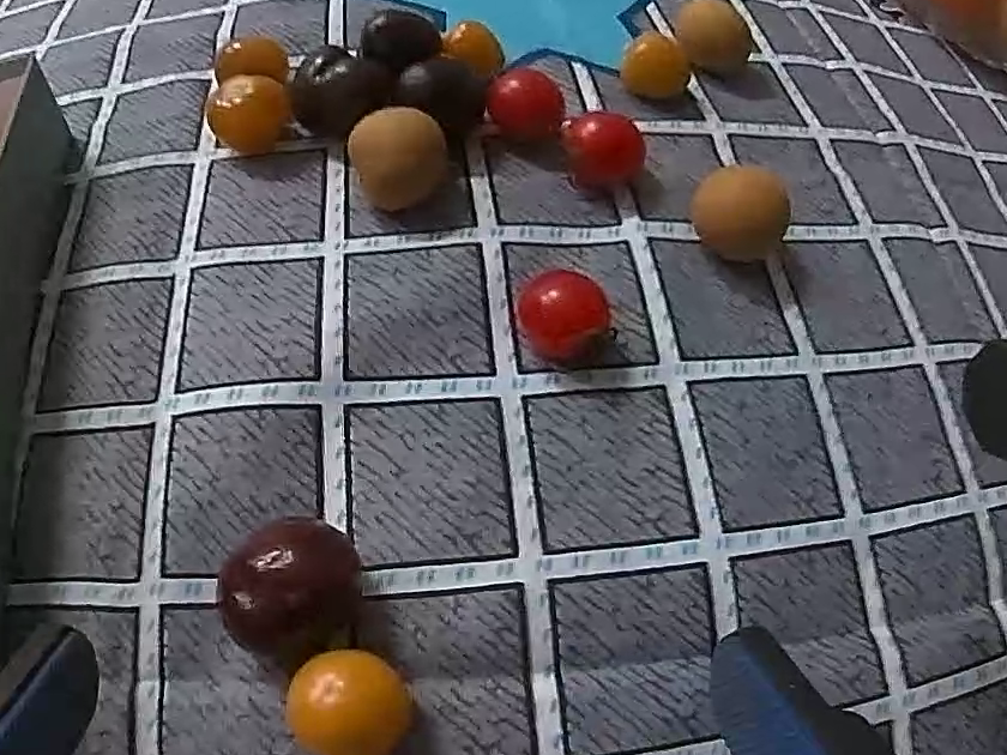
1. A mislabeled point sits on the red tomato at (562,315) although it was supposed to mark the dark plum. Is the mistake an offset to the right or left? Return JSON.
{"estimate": "right"}
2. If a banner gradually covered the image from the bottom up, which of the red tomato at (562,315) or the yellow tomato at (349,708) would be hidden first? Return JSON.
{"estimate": "the yellow tomato"}
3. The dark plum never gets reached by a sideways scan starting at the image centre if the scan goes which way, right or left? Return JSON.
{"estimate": "right"}
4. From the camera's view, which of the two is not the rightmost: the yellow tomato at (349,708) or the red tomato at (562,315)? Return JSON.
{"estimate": "the yellow tomato"}
